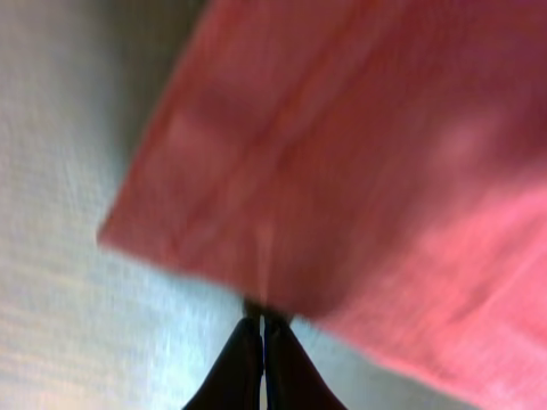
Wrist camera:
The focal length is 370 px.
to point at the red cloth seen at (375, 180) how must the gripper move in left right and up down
Right by 2.3 centimeters / up by 4.5 centimeters
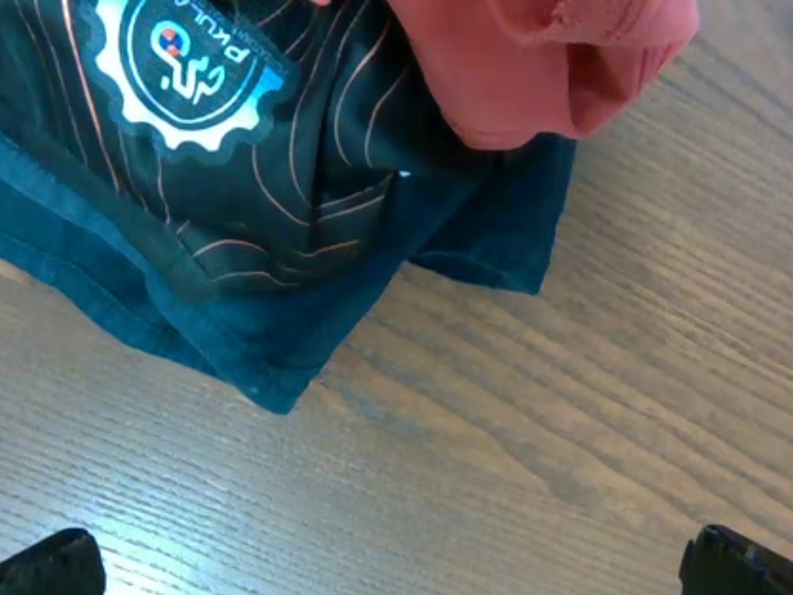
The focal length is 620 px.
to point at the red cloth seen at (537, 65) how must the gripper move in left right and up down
Right by 3.6 centimeters / up by 6.7 centimeters
